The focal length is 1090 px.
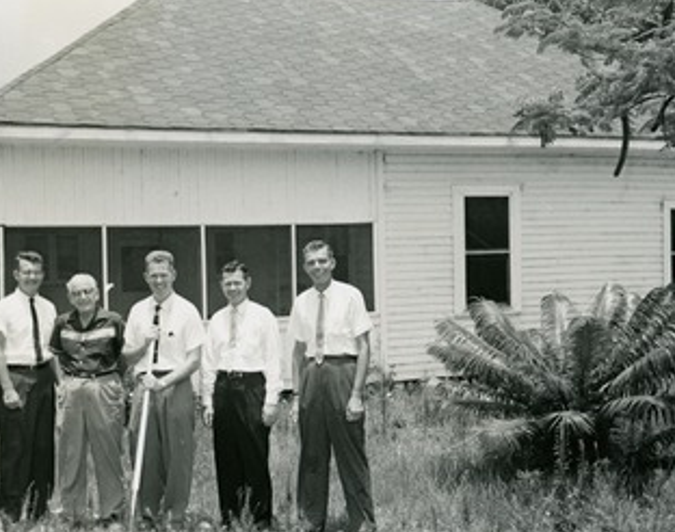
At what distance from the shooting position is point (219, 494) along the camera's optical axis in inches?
286

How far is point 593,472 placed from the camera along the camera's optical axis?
819 cm

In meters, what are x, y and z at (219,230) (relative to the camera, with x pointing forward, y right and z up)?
(13.41, -1.45, 0.44)

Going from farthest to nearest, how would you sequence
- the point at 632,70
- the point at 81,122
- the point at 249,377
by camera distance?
the point at 81,122 > the point at 632,70 > the point at 249,377

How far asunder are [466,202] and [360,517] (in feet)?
28.4

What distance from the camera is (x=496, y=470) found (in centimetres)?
856

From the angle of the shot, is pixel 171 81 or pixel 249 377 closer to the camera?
pixel 249 377

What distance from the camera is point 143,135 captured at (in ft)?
41.4

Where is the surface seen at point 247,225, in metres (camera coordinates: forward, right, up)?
(13.55, -1.12, 0.50)

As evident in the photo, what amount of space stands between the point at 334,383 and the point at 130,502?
1561 millimetres

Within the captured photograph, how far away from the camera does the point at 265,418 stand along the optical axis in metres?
6.89

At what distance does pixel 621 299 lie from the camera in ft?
30.5

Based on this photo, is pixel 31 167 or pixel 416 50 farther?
pixel 416 50

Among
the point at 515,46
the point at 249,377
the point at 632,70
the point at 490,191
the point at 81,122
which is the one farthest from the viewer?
the point at 515,46

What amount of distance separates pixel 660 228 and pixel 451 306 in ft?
12.5

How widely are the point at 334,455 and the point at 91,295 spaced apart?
6.38 feet

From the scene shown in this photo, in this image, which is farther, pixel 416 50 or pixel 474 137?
pixel 416 50

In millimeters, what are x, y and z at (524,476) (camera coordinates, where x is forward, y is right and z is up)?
(7904, 1362, -1534)

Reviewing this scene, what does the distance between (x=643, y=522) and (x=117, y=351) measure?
11.8 ft

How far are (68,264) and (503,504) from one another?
23.3 feet

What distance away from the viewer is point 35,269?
7.33 meters

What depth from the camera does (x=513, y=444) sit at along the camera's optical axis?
27.9 ft

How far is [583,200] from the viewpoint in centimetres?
1567
